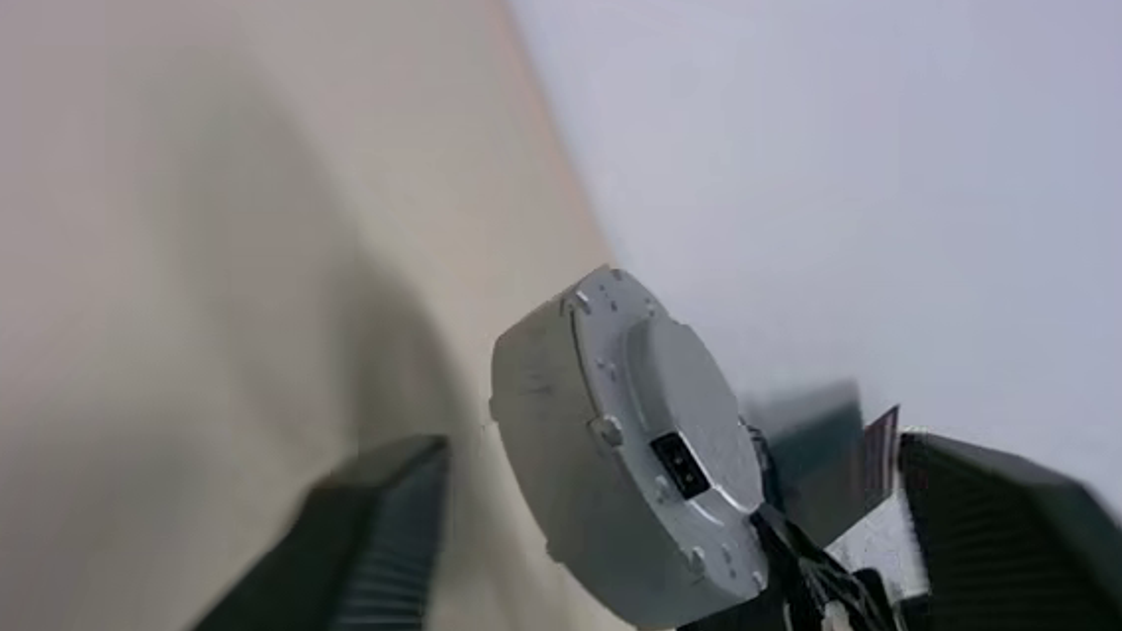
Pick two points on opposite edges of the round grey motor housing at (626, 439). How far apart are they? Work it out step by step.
Physical span: about 7.7 cm
Edge pixels: (567, 291), (698, 618)
Span in the image = sqrt((698 - 567)^2 + (618 - 291)^2) = 352 px
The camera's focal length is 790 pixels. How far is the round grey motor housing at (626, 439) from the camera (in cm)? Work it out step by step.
Depth = focal length * physical span / span in the image = 790 * 7.7 / 352 = 17.3 cm
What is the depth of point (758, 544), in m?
0.199
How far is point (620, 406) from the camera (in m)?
0.164
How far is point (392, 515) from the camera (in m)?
0.078
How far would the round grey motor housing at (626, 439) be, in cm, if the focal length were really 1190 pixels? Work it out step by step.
Depth = focal length * physical span / span in the image = 1190 * 7.7 / 352 = 26.0 cm
